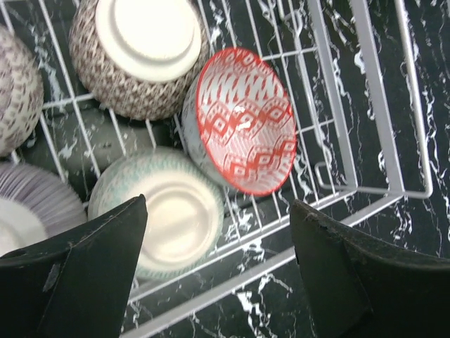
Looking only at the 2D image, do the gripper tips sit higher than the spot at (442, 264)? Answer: Yes
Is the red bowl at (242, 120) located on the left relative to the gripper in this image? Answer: No
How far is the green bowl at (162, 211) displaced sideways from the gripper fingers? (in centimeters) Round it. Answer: Left: 4 centimeters
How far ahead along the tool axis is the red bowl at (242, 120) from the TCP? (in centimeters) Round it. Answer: 13 centimeters
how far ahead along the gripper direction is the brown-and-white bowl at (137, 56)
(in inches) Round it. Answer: 4 inches
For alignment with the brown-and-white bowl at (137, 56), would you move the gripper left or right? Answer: Left
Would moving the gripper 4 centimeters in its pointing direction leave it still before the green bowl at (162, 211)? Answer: No
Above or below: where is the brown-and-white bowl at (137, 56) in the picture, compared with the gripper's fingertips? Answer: Above
